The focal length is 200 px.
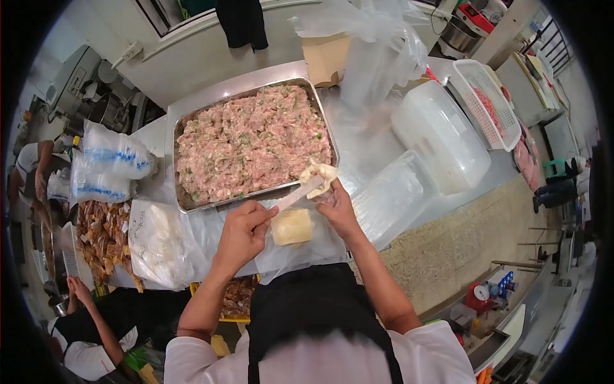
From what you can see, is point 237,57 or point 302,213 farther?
point 237,57

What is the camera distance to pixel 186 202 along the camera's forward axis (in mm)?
529

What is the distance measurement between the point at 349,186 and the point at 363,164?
9.6 centimetres

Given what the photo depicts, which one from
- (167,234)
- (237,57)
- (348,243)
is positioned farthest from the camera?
(237,57)

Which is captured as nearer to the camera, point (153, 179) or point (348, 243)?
point (348, 243)

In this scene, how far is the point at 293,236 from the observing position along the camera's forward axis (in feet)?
1.566

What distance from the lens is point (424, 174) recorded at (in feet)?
1.763

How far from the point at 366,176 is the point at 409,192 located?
15.5 cm

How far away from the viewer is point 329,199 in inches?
16.95

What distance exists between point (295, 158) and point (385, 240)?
346 millimetres

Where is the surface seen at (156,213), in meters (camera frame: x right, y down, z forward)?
(-0.448, 0.067, 0.458)

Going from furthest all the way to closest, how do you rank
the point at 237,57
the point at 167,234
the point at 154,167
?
the point at 237,57 → the point at 154,167 → the point at 167,234

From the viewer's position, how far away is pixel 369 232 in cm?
53.6

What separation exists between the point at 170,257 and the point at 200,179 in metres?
0.257

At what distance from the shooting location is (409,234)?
143.4cm

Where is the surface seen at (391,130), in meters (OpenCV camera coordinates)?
(0.290, -0.211, 0.608)

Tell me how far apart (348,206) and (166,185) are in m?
0.581

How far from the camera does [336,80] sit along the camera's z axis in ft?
1.924

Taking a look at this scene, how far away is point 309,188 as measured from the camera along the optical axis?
1.215 feet

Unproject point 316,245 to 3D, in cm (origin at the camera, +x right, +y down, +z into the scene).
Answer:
(2.7, 15.1, 53.7)

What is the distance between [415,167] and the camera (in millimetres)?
553

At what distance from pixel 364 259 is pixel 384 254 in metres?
1.264
